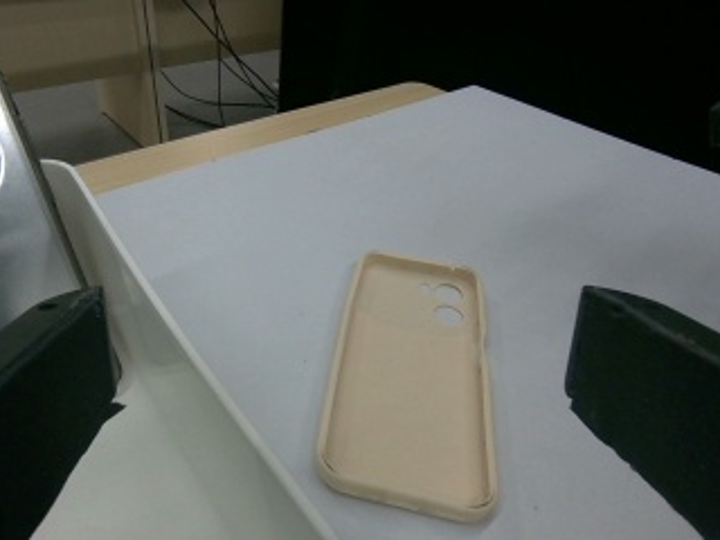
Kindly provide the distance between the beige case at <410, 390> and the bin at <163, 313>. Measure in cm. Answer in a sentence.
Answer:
The vector from the beige case at <410, 390> to the bin at <163, 313> has a length of 15.2 centimeters.
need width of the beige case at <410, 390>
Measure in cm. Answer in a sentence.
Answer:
The width of the beige case at <410, 390> is 8.3 centimeters.
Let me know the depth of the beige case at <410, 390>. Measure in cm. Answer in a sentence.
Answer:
The beige case at <410, 390> has a depth from the camera of 26.0 centimeters.
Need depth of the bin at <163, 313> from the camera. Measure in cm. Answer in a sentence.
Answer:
Relative to the camera, the bin at <163, 313> sits at a depth of 16.1 centimeters.
